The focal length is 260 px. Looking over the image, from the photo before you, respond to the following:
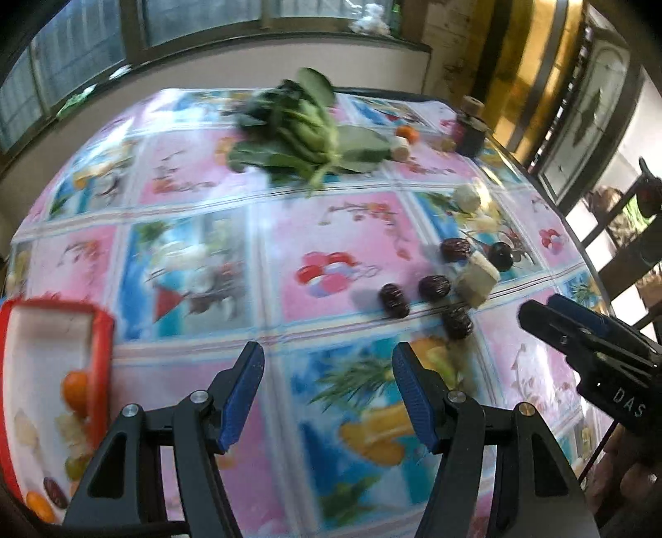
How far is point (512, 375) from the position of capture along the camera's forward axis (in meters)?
0.144

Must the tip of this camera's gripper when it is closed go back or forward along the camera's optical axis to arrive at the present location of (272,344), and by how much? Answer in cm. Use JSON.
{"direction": "forward", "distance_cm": 2.0}

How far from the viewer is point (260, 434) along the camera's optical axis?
123 mm

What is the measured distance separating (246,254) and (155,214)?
0.111 meters

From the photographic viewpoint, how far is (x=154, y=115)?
23.6 centimetres

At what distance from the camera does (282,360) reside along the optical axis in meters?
0.147

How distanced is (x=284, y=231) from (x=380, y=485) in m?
0.190

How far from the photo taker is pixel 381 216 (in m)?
0.213

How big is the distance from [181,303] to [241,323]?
5.0 centimetres

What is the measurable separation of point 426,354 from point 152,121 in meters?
0.403

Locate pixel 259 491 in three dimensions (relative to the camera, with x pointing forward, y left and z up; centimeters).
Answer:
(10.4, 3.9, -12.0)

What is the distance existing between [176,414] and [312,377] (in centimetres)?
9.1

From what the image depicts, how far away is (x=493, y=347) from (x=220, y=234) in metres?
0.231

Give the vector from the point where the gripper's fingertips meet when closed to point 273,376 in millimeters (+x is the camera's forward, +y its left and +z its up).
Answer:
(11, 32, -22)

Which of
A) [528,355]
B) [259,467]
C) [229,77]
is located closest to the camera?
[259,467]

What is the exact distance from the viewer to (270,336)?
154 mm

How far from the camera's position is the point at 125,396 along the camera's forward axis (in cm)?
12.0

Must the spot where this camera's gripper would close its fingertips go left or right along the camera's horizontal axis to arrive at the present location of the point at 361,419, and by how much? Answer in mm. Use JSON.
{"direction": "right", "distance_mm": 19}

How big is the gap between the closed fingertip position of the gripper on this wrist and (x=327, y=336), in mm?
26

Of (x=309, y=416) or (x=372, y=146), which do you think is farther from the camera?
(x=372, y=146)

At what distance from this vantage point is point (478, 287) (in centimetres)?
15.6

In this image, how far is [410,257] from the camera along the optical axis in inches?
7.57

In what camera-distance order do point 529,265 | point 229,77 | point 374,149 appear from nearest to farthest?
1. point 529,265
2. point 374,149
3. point 229,77

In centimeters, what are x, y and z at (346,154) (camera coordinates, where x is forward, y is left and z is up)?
(25.2, -1.9, 13.6)

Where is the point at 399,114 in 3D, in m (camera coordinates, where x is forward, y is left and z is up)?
(0.343, -0.116, 0.271)

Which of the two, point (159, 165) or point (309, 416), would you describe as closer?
point (309, 416)

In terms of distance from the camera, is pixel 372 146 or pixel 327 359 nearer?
pixel 327 359
